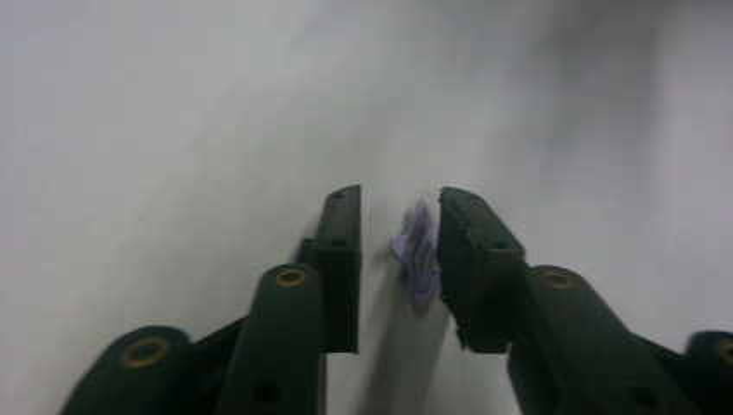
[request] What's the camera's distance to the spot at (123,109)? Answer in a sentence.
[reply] The camera is 5.1 in from the spot at (123,109).
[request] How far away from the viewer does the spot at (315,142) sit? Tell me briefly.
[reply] Maybe 4.9 in.
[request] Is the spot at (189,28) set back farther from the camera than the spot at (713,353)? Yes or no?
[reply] Yes
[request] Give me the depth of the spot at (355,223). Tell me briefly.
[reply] About 3.2 in.
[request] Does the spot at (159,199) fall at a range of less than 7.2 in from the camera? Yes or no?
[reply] Yes
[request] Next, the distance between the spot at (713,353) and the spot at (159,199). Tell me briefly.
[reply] Roughly 5.2 in.
